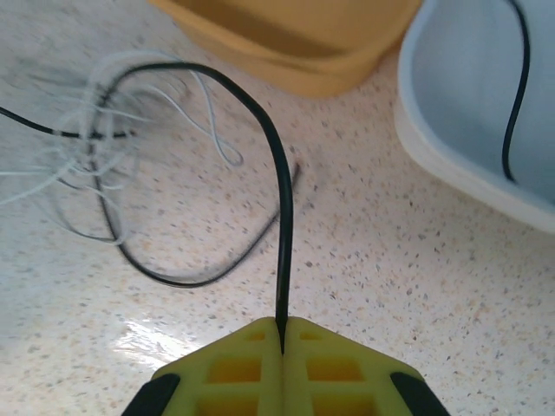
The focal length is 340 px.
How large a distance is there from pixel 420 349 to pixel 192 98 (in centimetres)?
21.7

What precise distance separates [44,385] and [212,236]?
0.15m

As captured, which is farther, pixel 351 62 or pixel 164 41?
pixel 164 41

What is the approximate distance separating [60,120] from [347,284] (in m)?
0.23

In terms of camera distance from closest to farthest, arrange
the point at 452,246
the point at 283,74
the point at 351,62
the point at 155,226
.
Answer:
the point at 351,62 < the point at 283,74 < the point at 452,246 < the point at 155,226

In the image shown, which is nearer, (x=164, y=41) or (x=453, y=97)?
(x=453, y=97)

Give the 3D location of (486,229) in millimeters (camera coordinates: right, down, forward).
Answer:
(126, 11, 203)

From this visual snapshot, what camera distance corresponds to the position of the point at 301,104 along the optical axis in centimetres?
22.3

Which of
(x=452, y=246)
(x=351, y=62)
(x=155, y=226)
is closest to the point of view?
(x=351, y=62)

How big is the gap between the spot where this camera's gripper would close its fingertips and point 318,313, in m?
0.12

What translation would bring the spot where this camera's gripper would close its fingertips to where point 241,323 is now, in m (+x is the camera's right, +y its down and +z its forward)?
(-0.025, 0.036, 0.122)

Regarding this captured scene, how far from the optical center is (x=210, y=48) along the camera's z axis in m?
0.21

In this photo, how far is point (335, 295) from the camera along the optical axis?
0.21 m

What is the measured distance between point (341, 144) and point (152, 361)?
0.610ft

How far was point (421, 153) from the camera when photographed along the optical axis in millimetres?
183

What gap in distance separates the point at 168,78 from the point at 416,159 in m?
0.17

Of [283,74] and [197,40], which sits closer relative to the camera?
[283,74]

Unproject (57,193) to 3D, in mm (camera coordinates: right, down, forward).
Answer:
(-155, -12, 236)

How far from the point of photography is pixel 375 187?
0.21m

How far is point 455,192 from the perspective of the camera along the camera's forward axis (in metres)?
0.21

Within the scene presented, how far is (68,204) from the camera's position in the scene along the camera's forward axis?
0.770ft

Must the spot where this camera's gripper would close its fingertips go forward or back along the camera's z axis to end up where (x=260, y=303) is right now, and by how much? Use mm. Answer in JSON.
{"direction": "forward", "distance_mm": 121}

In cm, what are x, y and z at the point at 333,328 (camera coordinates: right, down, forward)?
(3.4, 7.2, 20.8)

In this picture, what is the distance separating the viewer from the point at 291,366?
0.07 meters

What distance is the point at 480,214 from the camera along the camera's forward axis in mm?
204

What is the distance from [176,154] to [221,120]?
0.04 meters

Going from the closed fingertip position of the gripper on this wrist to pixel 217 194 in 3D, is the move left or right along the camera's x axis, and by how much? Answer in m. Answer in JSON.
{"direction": "left", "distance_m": 0.042}
